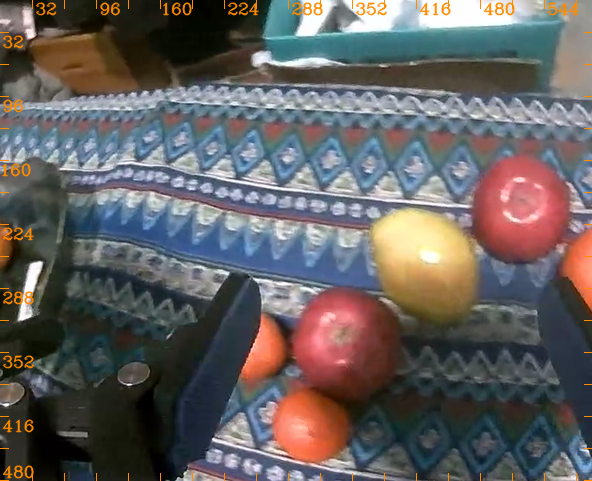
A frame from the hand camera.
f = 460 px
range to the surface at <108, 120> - 471 millimetres
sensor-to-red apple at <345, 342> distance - 261 millimetres
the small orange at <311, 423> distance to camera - 256 millimetres
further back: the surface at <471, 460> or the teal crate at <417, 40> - the teal crate at <417, 40>
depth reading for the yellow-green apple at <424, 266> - 264 millimetres
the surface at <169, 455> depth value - 69 millimetres
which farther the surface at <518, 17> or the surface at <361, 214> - the surface at <518, 17>
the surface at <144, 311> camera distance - 350 millimetres
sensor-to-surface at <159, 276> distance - 360 millimetres
